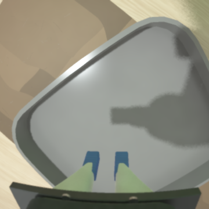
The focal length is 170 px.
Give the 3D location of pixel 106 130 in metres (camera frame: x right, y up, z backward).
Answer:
(0.003, -0.040, -0.260)

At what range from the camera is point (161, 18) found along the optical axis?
0.17 meters

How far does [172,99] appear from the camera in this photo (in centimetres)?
23.8

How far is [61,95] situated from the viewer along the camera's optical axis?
0.819ft

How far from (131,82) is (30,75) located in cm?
15.3

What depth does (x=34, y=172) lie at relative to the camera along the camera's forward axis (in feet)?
1.00

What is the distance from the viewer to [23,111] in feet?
0.72

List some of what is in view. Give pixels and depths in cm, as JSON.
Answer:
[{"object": "tray", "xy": [133, 112], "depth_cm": 24.9}]

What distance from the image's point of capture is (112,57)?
22.8 cm

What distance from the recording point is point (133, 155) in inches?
10.64

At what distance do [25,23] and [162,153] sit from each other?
0.986ft

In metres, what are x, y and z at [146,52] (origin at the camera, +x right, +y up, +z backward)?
(0.056, 0.071, -0.222)

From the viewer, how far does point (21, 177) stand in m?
0.31
